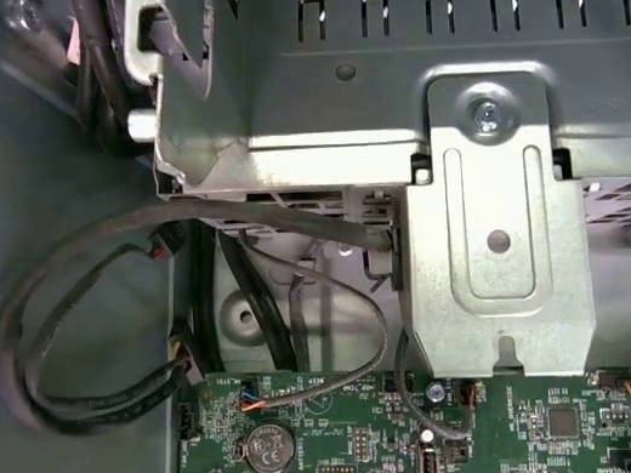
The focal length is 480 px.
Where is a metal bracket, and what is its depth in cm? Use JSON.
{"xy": [496, 268], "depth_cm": 10.8}
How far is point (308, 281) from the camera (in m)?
0.215
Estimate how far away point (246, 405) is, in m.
0.202
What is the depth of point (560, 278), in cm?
10.8
